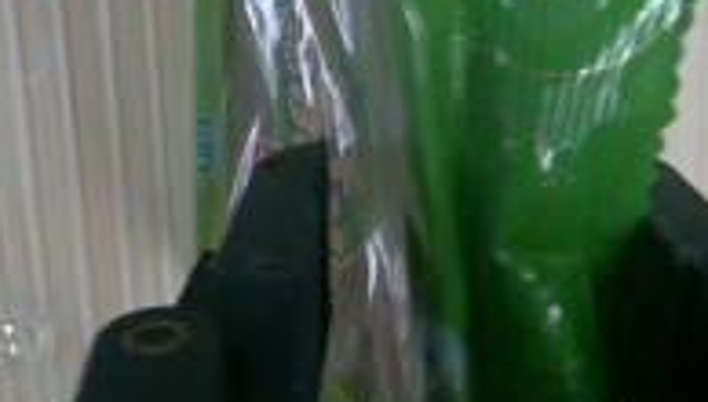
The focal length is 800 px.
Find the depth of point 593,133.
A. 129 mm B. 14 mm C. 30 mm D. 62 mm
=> D.
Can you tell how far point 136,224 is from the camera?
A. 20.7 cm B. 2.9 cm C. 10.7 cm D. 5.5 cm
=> A.
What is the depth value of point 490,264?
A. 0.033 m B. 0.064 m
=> B.
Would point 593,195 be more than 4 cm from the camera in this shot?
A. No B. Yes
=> B.
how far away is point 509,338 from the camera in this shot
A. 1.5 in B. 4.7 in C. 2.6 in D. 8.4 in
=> C.
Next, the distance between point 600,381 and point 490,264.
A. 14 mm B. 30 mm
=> A.
